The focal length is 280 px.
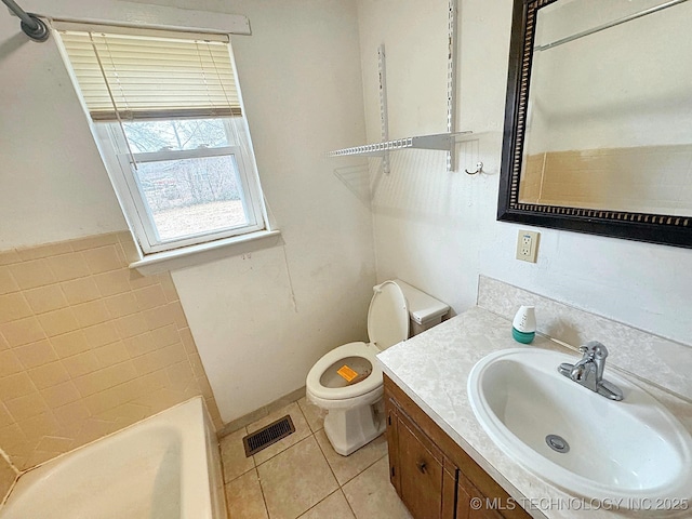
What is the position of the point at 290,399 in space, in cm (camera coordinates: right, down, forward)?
(-37, 92, 182)

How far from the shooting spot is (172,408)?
4.80ft

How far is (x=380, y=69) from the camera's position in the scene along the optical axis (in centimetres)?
135

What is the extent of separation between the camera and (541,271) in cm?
98

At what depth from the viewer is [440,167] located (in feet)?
4.00

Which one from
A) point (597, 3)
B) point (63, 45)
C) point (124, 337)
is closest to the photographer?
point (597, 3)

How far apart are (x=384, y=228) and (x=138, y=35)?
1391 mm

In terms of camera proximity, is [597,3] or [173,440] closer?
[597,3]

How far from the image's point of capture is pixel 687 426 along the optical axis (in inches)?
26.0

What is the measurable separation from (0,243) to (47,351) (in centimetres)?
46

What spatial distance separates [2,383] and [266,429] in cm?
118

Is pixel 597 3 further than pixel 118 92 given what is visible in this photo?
No

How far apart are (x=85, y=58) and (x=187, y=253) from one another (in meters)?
0.80

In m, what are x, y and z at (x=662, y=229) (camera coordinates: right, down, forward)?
(0.78, -0.07, 0.69)

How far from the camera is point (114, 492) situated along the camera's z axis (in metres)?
1.29

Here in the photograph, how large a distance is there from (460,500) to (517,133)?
1.12 meters

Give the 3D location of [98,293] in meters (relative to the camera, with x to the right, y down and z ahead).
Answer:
(-1.05, 0.15, 1.18)

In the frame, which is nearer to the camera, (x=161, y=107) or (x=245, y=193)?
(x=161, y=107)

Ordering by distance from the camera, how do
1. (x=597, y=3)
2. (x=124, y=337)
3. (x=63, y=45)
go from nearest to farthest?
(x=597, y=3) < (x=63, y=45) < (x=124, y=337)

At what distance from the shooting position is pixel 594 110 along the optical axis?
76 centimetres

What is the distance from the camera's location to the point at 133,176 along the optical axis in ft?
3.93

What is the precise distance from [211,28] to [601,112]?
1419 millimetres

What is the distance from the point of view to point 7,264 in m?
1.03
